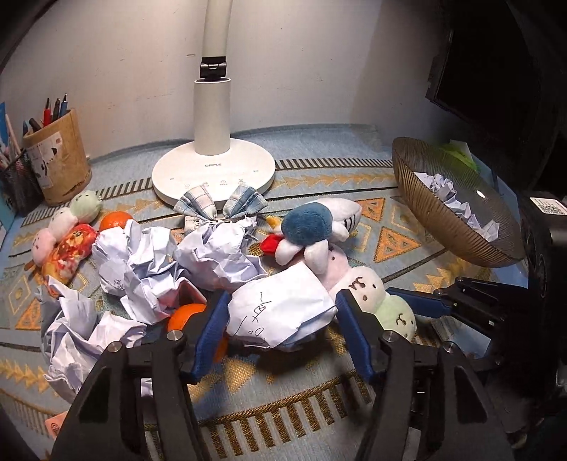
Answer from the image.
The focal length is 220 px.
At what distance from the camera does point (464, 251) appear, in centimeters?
17.4
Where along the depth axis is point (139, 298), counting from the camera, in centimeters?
10.0
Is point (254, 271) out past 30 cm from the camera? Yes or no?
no
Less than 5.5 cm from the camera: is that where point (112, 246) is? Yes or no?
no
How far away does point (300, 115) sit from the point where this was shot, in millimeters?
344
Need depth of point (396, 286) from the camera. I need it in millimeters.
183
